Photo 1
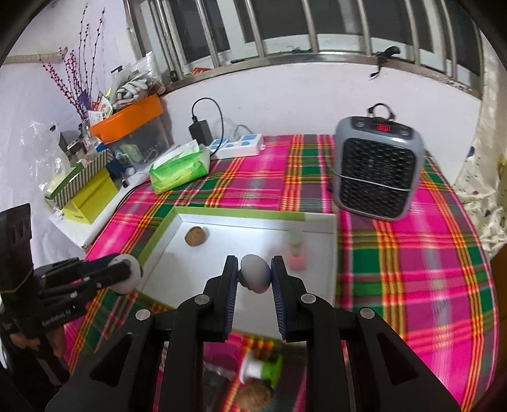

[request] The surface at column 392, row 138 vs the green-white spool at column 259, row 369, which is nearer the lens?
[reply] the green-white spool at column 259, row 369
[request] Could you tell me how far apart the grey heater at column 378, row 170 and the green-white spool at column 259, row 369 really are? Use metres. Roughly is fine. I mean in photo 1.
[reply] 0.24 m
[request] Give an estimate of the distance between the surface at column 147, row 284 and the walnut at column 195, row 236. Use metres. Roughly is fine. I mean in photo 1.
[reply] 0.10 m
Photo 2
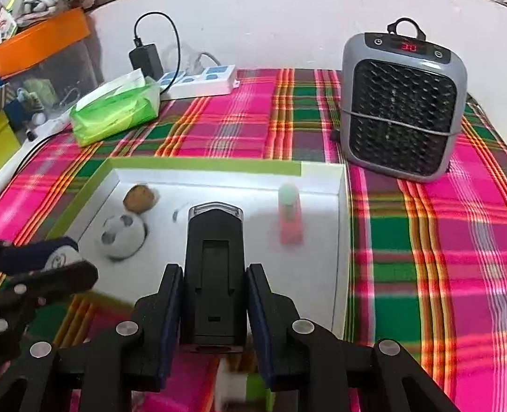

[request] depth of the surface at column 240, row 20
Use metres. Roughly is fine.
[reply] 0.47 m
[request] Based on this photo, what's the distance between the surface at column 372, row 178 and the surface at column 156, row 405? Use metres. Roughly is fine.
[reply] 0.27 m
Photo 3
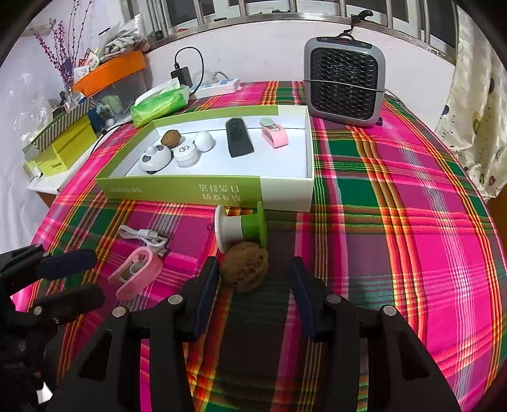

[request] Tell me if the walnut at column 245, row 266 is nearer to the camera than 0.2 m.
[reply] yes
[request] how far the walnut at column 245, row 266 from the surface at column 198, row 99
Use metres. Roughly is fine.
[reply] 0.46 m
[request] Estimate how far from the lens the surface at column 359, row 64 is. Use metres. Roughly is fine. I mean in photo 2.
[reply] 0.21 m
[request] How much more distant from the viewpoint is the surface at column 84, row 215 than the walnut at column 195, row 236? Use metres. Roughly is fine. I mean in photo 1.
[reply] 0.13 m
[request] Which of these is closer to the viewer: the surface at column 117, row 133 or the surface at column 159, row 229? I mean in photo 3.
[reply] the surface at column 159, row 229
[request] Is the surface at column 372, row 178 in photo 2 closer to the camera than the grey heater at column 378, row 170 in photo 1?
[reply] no
